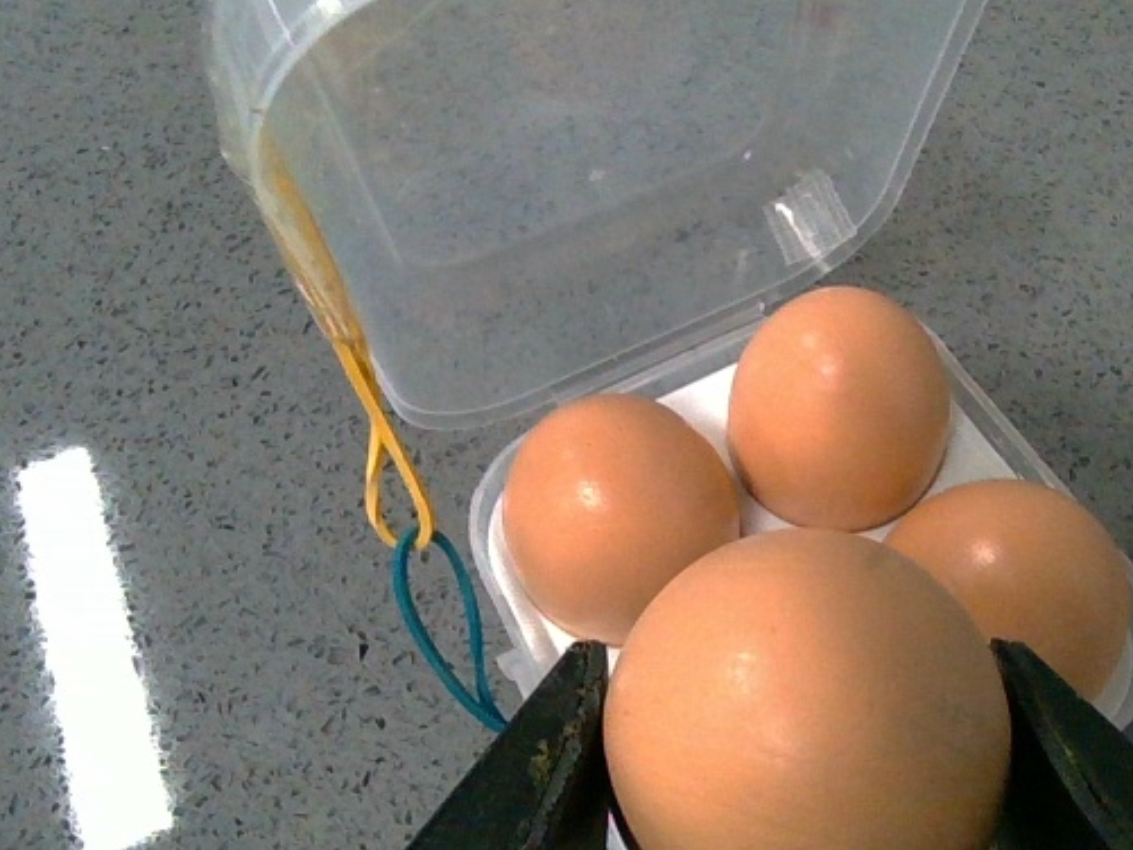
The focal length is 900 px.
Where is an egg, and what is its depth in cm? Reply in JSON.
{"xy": [808, 704], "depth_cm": 7.6}
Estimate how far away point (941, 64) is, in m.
0.141
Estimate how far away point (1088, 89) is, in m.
0.271
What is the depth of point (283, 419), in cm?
21.8
